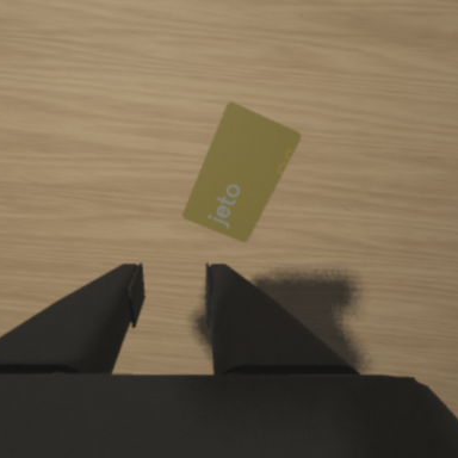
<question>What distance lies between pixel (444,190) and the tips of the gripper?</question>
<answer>204mm</answer>
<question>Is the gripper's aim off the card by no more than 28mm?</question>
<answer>no</answer>
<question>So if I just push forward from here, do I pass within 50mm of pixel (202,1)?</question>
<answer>no</answer>
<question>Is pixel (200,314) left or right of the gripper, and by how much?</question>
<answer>12mm right</answer>
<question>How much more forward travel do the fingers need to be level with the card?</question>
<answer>93mm</answer>
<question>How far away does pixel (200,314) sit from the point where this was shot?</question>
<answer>226mm</answer>
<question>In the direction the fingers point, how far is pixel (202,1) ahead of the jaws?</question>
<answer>94mm</answer>
